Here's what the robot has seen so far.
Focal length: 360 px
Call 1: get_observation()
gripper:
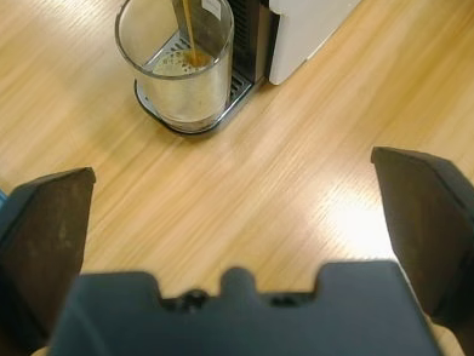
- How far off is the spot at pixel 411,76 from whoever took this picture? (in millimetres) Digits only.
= 340
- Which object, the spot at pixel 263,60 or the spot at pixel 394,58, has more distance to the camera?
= spot at pixel 394,58
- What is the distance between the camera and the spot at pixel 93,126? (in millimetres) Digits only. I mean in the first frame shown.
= 318
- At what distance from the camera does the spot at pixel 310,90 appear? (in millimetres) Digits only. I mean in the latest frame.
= 334
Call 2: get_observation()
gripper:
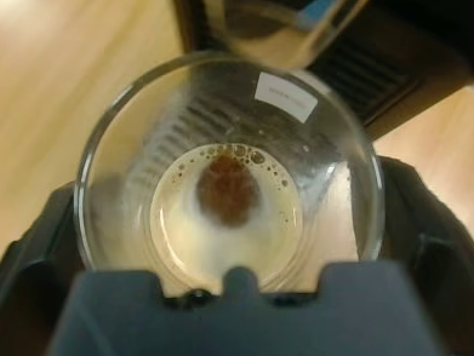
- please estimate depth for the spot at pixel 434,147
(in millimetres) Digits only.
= 212
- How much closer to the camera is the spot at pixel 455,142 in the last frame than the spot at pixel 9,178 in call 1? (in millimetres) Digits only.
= 88
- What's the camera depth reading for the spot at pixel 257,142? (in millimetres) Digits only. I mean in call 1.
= 318
